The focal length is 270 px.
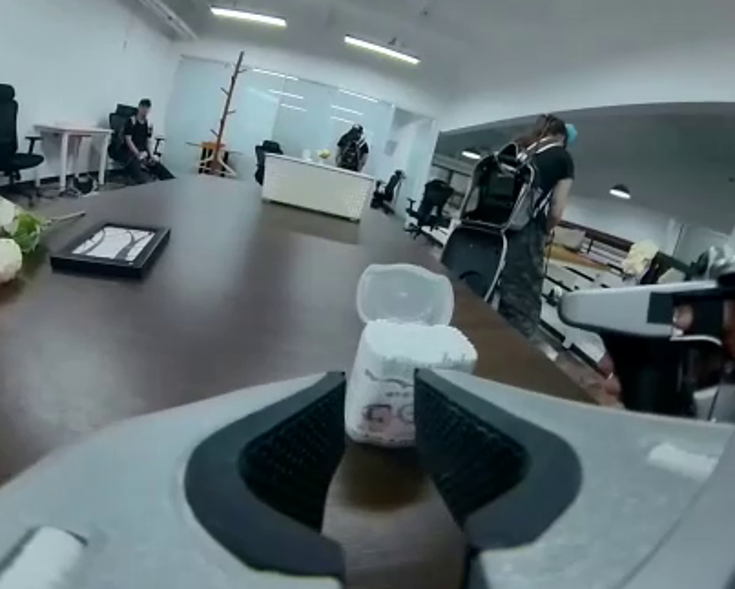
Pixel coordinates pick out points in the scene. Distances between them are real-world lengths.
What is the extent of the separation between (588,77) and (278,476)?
3347 millimetres

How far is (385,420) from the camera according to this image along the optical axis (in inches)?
6.50

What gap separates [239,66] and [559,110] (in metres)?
3.203

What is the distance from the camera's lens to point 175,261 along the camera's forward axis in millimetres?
321

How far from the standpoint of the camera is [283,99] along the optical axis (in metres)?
4.009

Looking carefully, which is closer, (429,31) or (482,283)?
(482,283)

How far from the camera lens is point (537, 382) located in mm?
273

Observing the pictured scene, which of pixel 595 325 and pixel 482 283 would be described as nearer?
pixel 595 325

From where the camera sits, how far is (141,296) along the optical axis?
0.239 meters

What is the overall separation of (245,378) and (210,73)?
5811mm

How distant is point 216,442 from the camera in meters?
0.072

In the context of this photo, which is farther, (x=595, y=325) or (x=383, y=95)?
(x=383, y=95)

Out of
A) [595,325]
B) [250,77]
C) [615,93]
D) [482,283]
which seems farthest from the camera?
[250,77]

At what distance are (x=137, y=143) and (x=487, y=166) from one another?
437.9cm

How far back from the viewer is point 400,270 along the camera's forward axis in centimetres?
20.0

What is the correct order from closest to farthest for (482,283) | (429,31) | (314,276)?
(314,276), (482,283), (429,31)

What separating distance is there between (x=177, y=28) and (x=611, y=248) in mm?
6774

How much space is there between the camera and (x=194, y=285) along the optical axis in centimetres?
28.8

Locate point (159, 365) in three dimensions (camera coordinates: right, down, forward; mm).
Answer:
(-153, 58, 182)

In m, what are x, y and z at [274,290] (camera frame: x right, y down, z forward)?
(-0.113, -0.002, 0.331)

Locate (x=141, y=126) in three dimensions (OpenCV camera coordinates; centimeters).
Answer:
(-321.0, -213.6, 277.1)

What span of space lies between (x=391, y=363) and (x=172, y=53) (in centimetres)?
627.1

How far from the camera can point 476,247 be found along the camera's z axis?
1.225 metres
